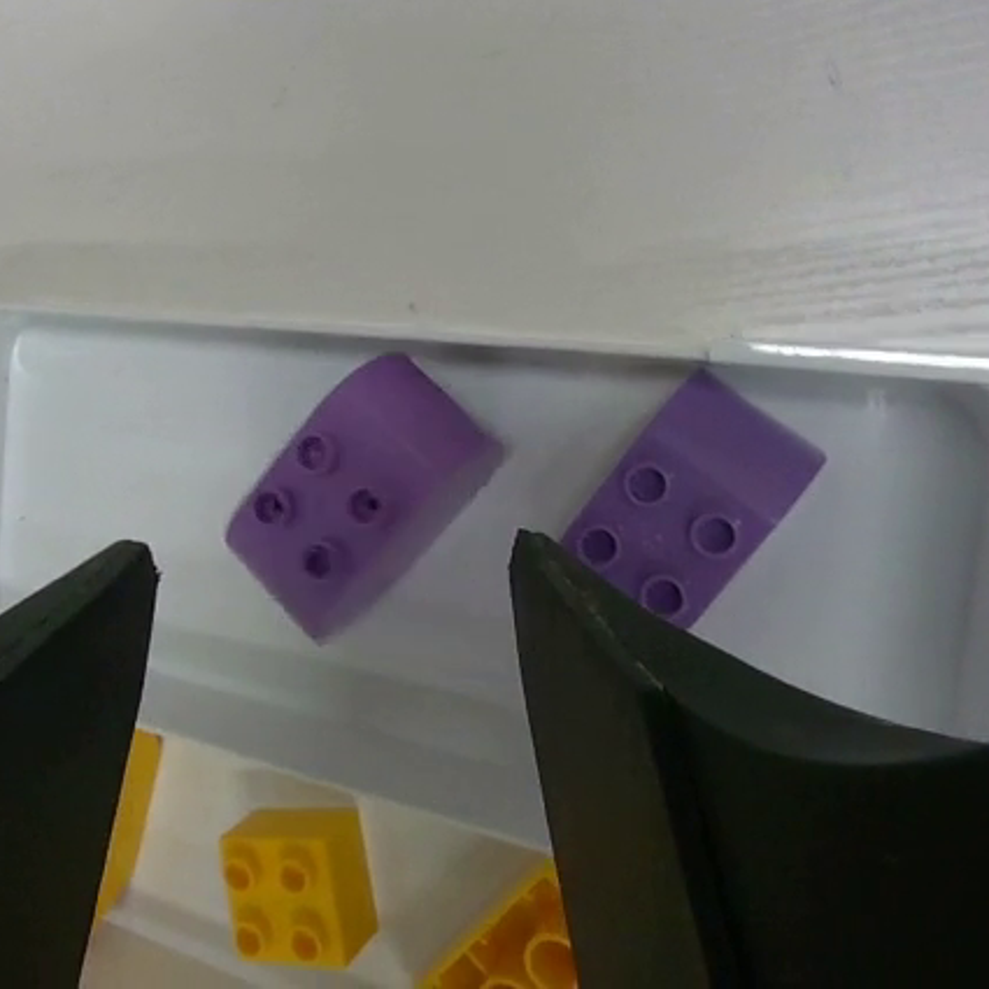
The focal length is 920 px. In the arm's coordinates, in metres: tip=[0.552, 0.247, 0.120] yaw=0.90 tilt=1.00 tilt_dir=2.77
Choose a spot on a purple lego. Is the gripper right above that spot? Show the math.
Purple lego: pixel (717, 471)
Where the gripper would land: (482, 532)
Error right in the image ≈ 0.055 m
Error up in the image ≈ 0.013 m
Image right, in the arm's axes = (cos(yaw), sin(yaw)) = (cos(0.90), sin(0.90)) = (0.622, 0.783)
Image up, in the arm's axes = (-sin(yaw), cos(yaw)) = (-0.783, 0.622)
Move = error right × image right + error up × image up = 0.055 × (0.622, 0.783) + 0.013 × (-0.783, 0.622) = (0.024, 0.051) m
Goal = tip + move = (0.552, 0.247) + (0.024, 0.051) = (0.576, 0.298) m
Distance to move = √(0.024² + 0.051²) = 0.056 m
Lined up (within 0.02 m)? 0.056 ≥ 0.02, so no
